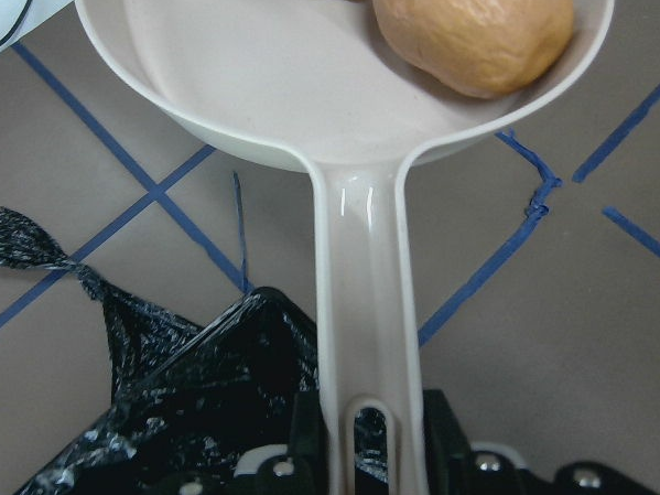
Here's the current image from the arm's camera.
So how far is the spot at pixel (359, 6) from the spot at pixel (60, 333)?
A: 20 cm
B: 32 cm
C: 8 cm
D: 13 cm

B

From where the camera is, is the spot at pixel (652, 130) the more distant one compared to the spot at pixel (417, 43)?
A: Yes
B: No

A

From the spot at pixel (652, 130), how far is the spot at pixel (542, 54)?
A: 77 cm
B: 46 cm
C: 28 cm

C

What's the distance to the spot at pixel (60, 333) from the camera position?
A: 76 cm
B: 20 cm
C: 10 cm
D: 39 cm

D

How far away does the spot at pixel (471, 94) sit from the point where this was shot?
A: 10 cm
B: 22 cm

B

Camera-to-spot at pixel (68, 294) range?
A: 68 cm
B: 40 cm

B

